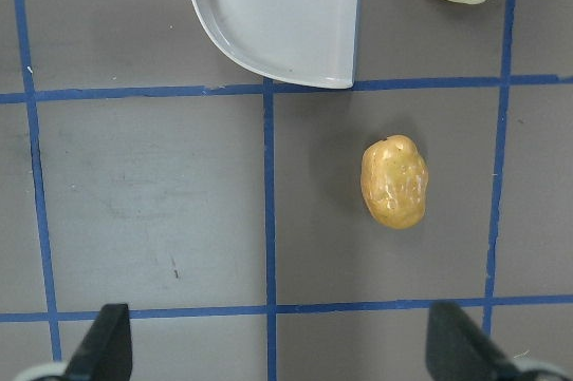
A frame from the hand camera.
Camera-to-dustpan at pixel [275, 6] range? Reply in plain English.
Along the camera's viewing axis, the dustpan at pixel [275, 6] is 0.480 m out.

